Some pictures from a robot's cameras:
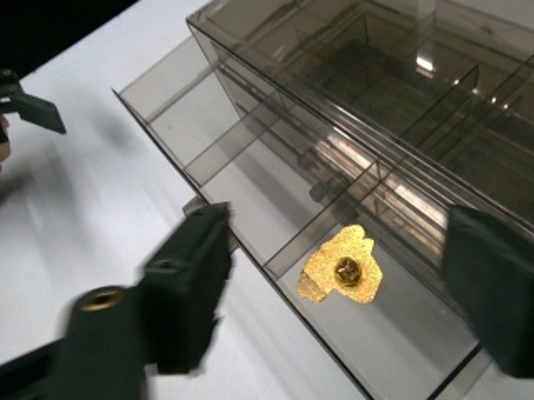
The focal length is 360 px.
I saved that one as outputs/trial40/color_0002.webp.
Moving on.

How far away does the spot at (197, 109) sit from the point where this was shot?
9.4 inches
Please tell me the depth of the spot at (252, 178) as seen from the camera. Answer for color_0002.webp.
11.1 inches
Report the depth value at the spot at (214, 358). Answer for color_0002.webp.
8.8 inches
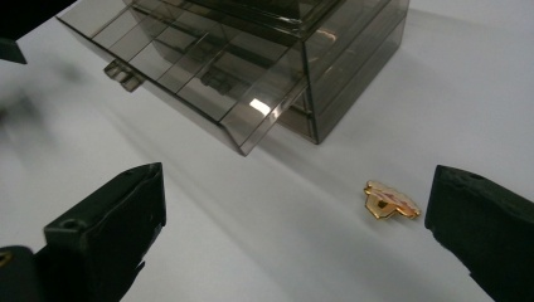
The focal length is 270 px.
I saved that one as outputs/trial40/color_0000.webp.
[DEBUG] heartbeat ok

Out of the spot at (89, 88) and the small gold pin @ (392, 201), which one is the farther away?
The spot at (89, 88)
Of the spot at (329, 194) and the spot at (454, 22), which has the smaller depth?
The spot at (329, 194)
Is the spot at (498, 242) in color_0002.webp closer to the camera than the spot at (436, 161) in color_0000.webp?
Yes
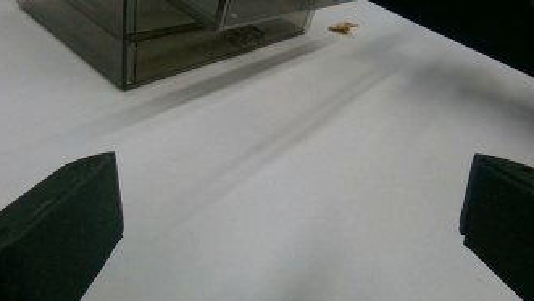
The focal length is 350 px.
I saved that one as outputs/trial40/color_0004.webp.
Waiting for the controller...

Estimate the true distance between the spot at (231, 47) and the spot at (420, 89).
7.8 inches
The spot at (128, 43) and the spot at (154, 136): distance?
2.3 inches
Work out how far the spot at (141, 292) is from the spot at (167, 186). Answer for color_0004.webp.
2.2 inches
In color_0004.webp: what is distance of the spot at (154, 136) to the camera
8.0 inches
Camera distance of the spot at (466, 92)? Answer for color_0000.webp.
8.6 inches
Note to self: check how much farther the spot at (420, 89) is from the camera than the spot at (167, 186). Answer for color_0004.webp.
6.9 inches
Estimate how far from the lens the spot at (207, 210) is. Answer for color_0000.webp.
8.6 inches
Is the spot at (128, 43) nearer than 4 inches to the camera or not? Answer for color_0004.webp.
No
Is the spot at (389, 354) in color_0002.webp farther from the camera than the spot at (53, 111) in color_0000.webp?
No
